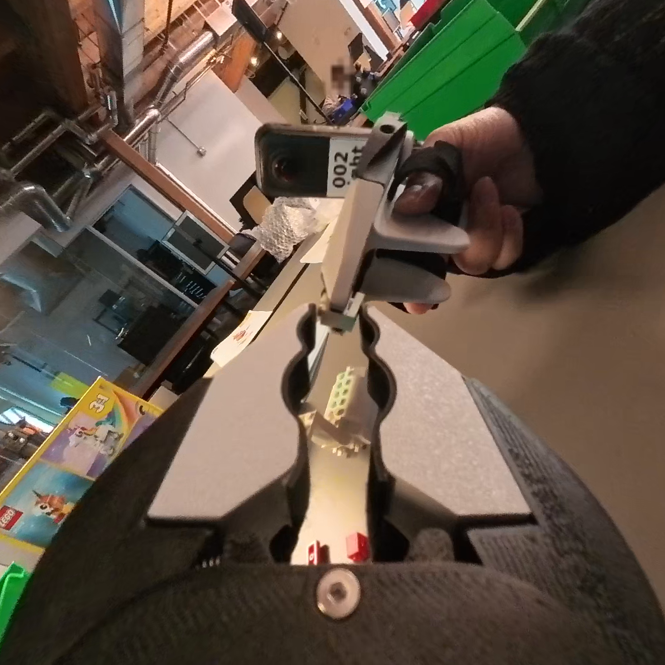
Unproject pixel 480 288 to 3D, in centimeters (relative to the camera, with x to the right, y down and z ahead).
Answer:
(10.0, -2.9, 24.1)

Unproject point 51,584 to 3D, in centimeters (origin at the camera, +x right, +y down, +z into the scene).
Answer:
(-4.2, 3.8, 5.4)

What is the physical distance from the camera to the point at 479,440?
7.6 centimetres

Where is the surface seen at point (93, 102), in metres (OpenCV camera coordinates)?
(-2.710, -2.619, 4.358)

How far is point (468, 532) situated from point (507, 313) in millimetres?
171

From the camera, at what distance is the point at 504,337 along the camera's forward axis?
197mm

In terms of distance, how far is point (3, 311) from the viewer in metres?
4.828

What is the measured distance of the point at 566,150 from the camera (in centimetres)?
19.6

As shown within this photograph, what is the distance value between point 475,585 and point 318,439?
6.96 inches

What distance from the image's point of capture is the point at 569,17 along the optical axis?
1.342ft

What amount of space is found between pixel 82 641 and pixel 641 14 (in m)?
0.308

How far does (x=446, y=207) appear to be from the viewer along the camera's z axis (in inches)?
7.07

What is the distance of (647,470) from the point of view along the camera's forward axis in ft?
0.373

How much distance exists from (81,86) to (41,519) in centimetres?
502.0

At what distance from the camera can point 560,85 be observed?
195 millimetres

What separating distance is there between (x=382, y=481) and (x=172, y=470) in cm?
4.2

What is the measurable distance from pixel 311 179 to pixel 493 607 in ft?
0.845

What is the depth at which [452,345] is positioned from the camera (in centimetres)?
22.6
